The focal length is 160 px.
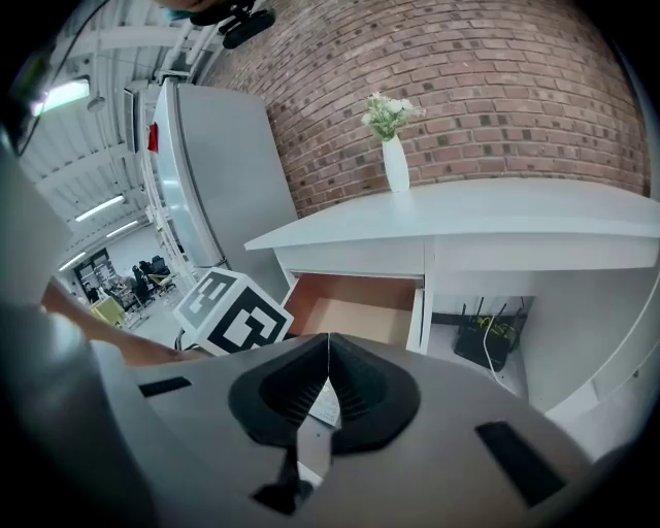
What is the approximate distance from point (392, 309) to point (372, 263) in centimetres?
15.1

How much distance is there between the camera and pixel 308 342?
0.090 metres

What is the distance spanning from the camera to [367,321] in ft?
1.073

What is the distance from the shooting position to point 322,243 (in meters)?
0.260

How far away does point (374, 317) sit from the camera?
1.066ft

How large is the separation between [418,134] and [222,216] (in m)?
0.809

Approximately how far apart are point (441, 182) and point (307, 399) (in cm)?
73.1

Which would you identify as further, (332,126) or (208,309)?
(332,126)

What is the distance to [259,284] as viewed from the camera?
0.648 m

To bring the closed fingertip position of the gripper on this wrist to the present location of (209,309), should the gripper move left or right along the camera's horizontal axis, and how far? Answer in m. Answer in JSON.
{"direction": "left", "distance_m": 0.092}

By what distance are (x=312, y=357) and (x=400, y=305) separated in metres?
0.257

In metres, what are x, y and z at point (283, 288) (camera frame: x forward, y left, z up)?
(0.764, 0.252, -0.146)

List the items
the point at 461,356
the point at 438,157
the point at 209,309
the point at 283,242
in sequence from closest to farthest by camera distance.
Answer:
1. the point at 209,309
2. the point at 283,242
3. the point at 438,157
4. the point at 461,356

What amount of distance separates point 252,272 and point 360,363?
65.3 centimetres

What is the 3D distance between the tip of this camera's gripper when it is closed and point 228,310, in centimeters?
7.7

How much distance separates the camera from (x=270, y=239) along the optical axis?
27.1 centimetres

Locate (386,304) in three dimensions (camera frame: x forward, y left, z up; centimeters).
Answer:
(31.5, -11.2, -9.6)

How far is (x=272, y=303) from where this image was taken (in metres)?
0.139

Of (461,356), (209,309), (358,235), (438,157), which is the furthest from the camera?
(461,356)

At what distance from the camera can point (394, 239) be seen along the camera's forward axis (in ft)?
0.625

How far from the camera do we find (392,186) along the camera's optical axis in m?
0.483

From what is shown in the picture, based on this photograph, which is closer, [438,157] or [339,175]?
[438,157]

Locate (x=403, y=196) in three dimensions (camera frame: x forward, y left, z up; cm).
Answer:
(35.3, -17.4, 15.5)

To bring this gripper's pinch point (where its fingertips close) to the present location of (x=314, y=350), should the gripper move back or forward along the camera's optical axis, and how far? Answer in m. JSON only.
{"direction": "back", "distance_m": 0.019}

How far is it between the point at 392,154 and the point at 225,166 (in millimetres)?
625

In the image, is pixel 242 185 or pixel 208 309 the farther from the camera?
pixel 242 185

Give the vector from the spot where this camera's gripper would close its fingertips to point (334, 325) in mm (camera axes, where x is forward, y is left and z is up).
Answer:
(252, -11, -105)
